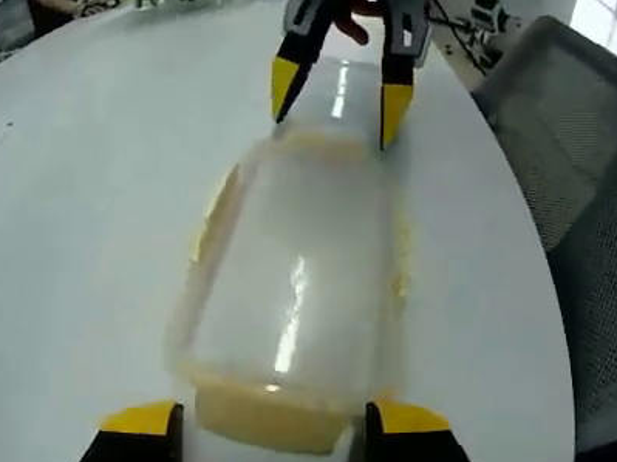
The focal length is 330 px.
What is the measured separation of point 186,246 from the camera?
0.183 meters

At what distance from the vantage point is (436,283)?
0.589 feet

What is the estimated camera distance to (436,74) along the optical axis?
1.346ft

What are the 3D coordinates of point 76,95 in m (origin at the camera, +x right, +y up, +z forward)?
(-0.304, 0.188, 0.329)

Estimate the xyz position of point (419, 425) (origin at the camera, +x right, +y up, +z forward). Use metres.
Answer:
(0.035, -0.059, 0.084)

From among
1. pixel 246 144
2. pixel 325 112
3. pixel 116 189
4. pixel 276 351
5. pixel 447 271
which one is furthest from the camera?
pixel 325 112

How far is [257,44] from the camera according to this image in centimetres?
42.9

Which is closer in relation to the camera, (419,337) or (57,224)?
(419,337)

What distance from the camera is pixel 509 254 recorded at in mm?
199

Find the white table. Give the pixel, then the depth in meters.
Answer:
[22,263], 0.162 meters

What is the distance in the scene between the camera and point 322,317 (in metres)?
0.161

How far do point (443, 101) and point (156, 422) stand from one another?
402mm

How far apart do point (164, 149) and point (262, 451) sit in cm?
22.9

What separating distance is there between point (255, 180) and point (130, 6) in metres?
1.099

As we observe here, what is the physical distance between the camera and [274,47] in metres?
0.421

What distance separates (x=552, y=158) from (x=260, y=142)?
295mm

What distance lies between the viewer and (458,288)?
0.585 ft

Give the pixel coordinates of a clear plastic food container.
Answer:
[293,280]

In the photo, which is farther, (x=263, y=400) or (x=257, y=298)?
(x=257, y=298)
